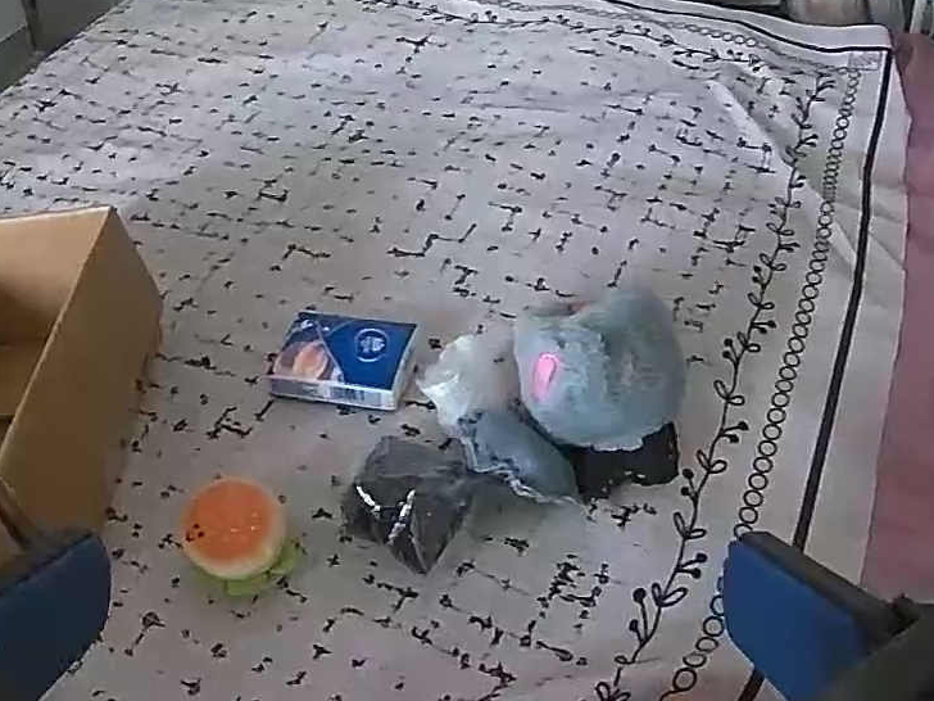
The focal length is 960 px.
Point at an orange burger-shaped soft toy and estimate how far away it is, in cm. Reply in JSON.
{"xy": [236, 532], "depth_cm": 40.2}
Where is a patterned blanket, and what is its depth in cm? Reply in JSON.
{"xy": [386, 127], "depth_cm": 70.2}
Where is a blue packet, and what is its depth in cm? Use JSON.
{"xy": [345, 361], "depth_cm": 48.8}
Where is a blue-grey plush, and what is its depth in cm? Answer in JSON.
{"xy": [598, 367], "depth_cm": 41.4}
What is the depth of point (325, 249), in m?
0.590
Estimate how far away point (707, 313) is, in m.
0.525
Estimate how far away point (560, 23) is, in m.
0.797
